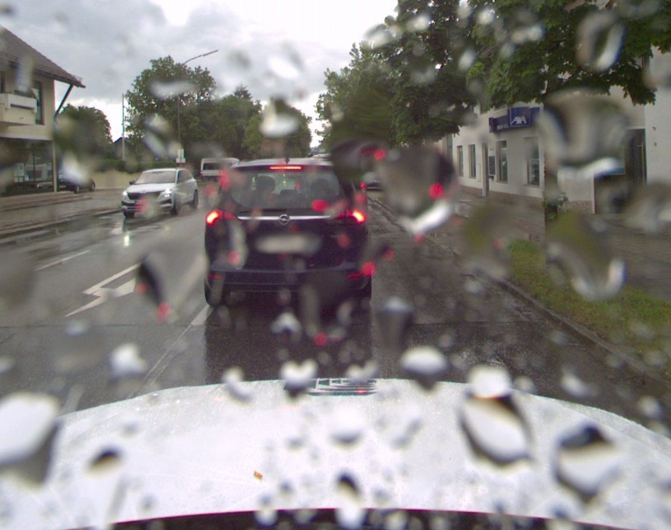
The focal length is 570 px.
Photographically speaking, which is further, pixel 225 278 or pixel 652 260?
pixel 652 260

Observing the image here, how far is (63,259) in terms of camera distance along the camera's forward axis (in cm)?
1007

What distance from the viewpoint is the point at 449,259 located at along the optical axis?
946 cm

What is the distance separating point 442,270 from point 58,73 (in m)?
25.7

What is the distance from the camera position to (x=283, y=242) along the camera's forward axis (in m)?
5.63

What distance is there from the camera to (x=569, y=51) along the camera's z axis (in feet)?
20.7

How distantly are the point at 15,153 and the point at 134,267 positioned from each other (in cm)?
2430

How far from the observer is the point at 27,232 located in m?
15.4

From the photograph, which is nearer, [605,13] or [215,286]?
[215,286]

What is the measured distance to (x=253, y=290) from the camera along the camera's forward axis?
5629mm

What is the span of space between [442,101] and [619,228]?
9.05m

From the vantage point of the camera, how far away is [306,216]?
555 centimetres

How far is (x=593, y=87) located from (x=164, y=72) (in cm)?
4422

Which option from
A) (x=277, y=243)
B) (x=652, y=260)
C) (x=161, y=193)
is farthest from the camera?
(x=161, y=193)

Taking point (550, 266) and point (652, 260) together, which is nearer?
point (550, 266)

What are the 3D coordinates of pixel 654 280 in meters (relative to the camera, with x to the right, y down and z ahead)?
(3.92, 0.16, 7.21)

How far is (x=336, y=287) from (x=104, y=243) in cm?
793

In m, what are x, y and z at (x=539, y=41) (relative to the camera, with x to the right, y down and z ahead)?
(2.52, -2.71, 6.68)

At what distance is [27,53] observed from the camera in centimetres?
2693

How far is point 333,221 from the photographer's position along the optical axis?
223 inches

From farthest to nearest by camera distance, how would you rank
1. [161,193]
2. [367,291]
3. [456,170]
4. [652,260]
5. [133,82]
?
[133,82], [456,170], [161,193], [652,260], [367,291]

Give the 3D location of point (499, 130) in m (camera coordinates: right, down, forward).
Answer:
(6.37, -5.19, 21.60)

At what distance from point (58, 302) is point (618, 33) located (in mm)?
7247
